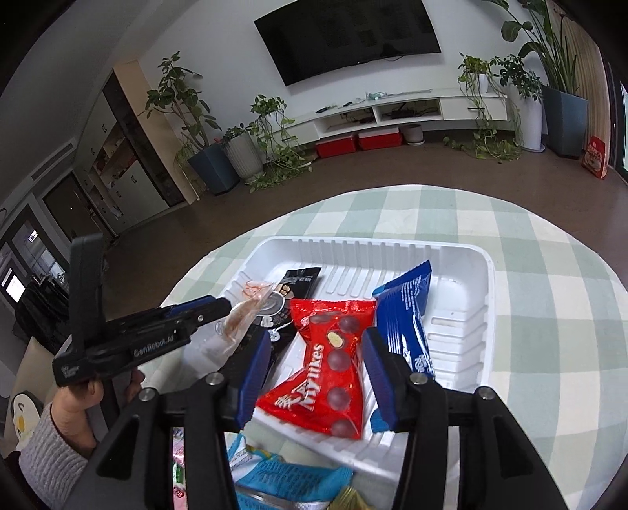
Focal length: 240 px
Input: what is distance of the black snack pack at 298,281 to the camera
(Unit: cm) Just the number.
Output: 26.3
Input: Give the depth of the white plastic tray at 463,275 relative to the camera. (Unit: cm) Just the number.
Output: 18.3
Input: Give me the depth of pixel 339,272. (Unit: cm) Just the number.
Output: 27.0
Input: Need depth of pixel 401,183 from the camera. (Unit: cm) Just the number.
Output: 127.8
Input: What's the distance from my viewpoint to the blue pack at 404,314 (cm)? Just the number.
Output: 15.4
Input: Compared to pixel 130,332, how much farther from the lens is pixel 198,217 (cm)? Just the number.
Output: 203.7
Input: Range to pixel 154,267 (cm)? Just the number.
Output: 182.6
